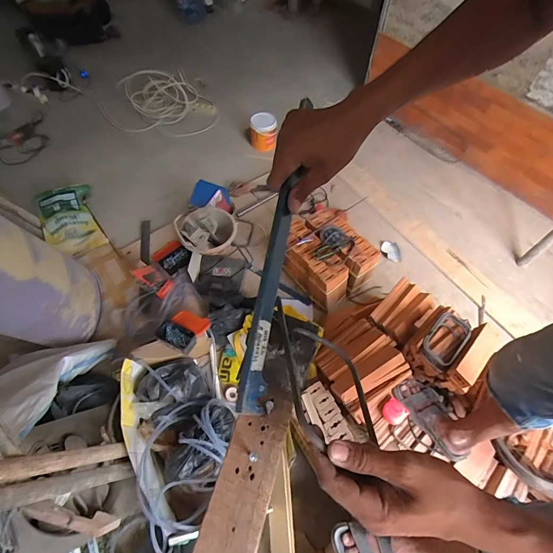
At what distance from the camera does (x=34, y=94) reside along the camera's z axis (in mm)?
2133

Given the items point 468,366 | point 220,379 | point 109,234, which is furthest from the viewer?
point 109,234

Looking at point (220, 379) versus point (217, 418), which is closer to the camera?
point (217, 418)

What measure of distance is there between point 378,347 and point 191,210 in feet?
3.25

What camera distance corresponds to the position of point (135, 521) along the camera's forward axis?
106.7cm

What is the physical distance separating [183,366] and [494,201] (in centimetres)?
180.4

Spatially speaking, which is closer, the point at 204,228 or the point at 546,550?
the point at 546,550

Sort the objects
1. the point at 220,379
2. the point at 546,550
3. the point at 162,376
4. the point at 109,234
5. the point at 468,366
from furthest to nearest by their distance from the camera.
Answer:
the point at 109,234 → the point at 220,379 → the point at 162,376 → the point at 468,366 → the point at 546,550

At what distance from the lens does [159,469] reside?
3.386 ft

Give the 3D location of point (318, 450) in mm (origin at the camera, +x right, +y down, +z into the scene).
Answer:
(35, 146, 286)

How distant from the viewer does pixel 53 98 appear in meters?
2.16

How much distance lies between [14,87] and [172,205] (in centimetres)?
128.5

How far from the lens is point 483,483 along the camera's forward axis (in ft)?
3.36

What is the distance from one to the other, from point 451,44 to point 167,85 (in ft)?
7.51

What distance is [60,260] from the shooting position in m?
1.27

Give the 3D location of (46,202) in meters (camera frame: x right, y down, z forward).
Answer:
(-1.074, -0.348, 1.567)

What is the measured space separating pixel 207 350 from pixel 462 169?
5.733 feet

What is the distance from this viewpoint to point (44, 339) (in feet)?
3.96

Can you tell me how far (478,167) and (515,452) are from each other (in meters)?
1.56

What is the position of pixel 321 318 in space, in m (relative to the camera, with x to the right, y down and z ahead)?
(0.196, 0.186, 1.500)

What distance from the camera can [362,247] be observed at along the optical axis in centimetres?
139.0

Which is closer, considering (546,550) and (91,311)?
(546,550)

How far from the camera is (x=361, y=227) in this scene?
1.73 metres
